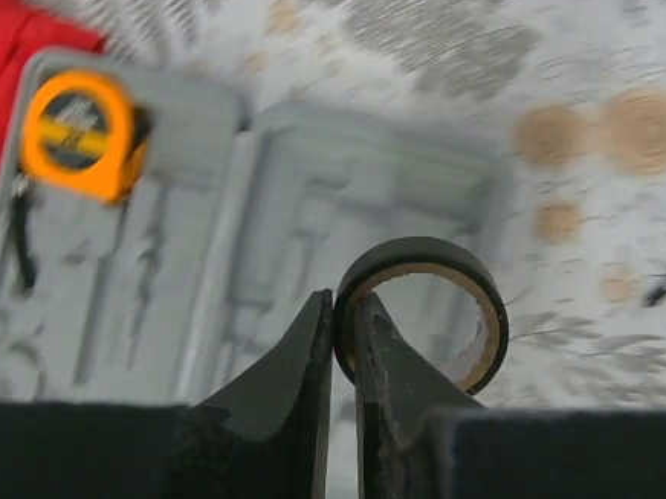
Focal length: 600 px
The tape roll located at 422,252 and the open case located at 312,186 are 15.2 cm apart.
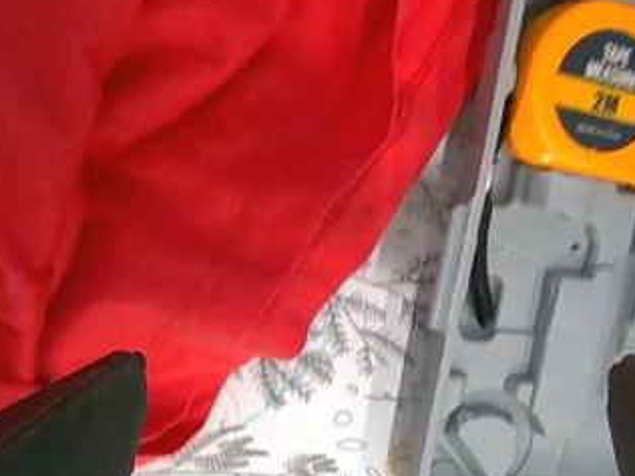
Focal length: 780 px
The cloth located at 47,81 and the tape measure located at 599,89 are 16.8 cm apart.
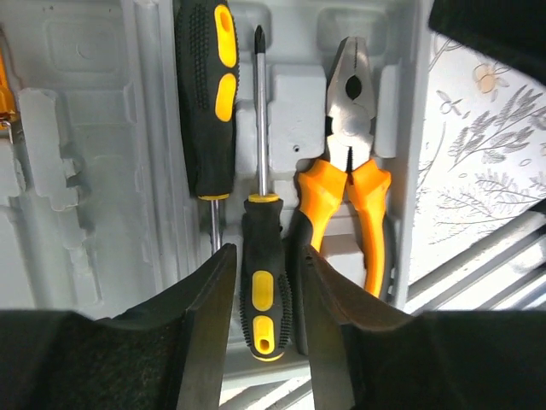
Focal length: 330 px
Point 239,159 and the grey tool case located at 77,103 are 7.5 cm apart.
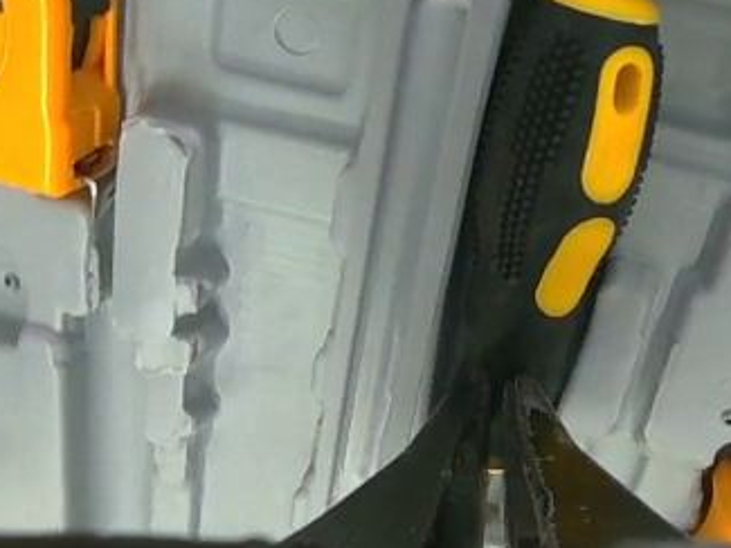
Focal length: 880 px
Point 716,535 and the screwdriver located at 558,160 are 7.6 cm apart.
